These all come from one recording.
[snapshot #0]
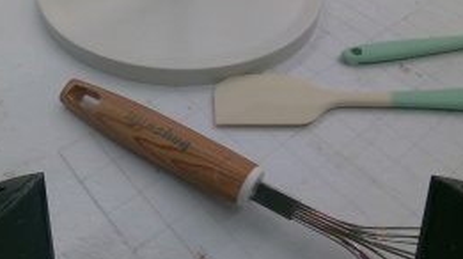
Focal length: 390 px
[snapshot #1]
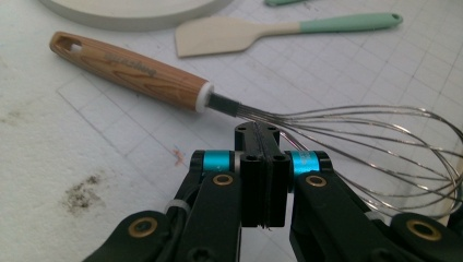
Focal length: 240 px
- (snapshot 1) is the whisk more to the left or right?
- Right
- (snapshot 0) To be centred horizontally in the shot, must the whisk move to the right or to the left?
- Right
